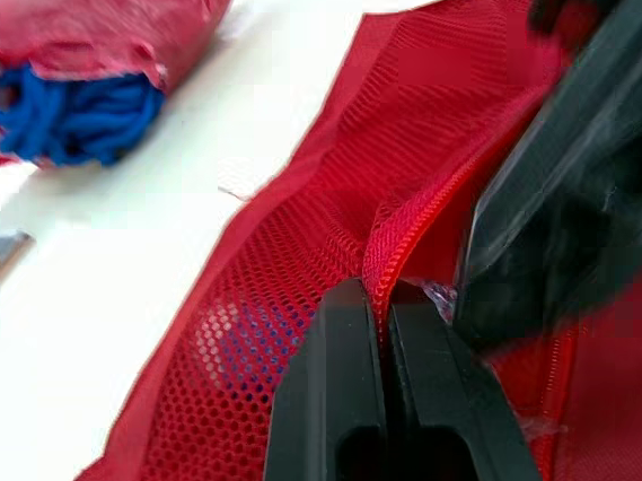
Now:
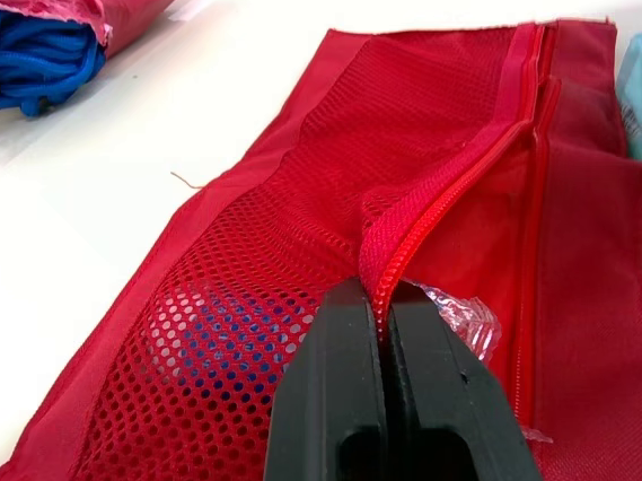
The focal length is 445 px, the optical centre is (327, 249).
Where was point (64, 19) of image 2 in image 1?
[120, 74]
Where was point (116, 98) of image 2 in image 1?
[176, 134]
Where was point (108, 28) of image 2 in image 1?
[161, 69]
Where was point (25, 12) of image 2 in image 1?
[87, 78]
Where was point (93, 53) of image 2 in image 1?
[150, 97]
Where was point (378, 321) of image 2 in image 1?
on the gripper
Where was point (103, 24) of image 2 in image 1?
[155, 66]
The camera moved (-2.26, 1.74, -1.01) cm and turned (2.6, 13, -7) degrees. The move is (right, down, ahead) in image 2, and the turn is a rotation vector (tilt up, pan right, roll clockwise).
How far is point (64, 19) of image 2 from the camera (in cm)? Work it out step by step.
In image 1: (120, 74)
Lens distortion: small
Corrected for the turn = (120, 74) rotated by (-2.6, -13, 7) degrees = (12, 41)
Disparity in x = 12 - 64 = -52 px
Pixels from centre = 12 - 327 = -315 px
Depth = (focal length * move right - pixels from centre * move ahead) / disparity = (445 * (-2.26) - (-315) * (-1.01)) / (-52) = (-1005.7 - 318.15) / (-52) = -1323.85 / (-52) = 25.5 cm
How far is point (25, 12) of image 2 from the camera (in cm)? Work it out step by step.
In image 1: (87, 78)
Lens distortion: too large to triangulate
Depth by eye: about 24.9 cm
